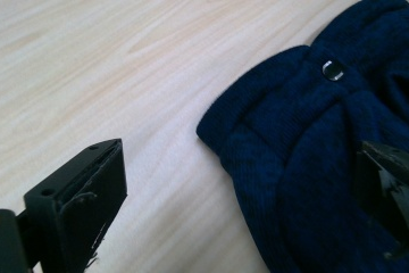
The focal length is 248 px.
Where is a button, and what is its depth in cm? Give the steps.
Pixel: (333, 69)
Opposite edges: (325, 62), (340, 78)
Size in the image = √((340 − 325)² + (78 − 62)²) = 22 px
Real size ≈ 1.2 cm
Distance from the camera = focal length × real size / size in the image = 248 × 1.2 / 22 = 13.5 cm
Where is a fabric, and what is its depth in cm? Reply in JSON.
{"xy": [316, 171], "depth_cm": 10.2}
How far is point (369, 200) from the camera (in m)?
0.082
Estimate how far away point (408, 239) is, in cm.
6.7
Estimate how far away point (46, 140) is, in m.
0.143
